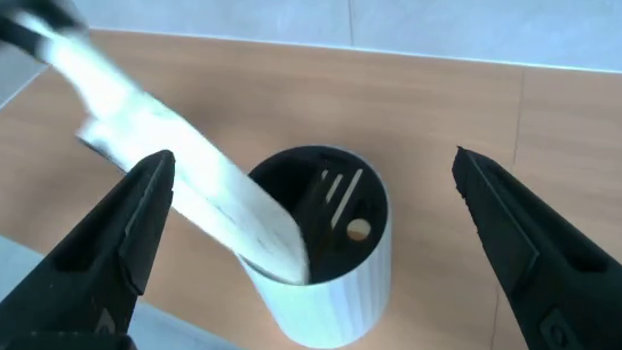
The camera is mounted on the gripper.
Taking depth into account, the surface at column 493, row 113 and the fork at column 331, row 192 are 41.0 centimeters apart.
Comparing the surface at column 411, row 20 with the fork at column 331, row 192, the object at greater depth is the surface at column 411, row 20.
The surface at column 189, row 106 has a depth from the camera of 79.8 centimeters.
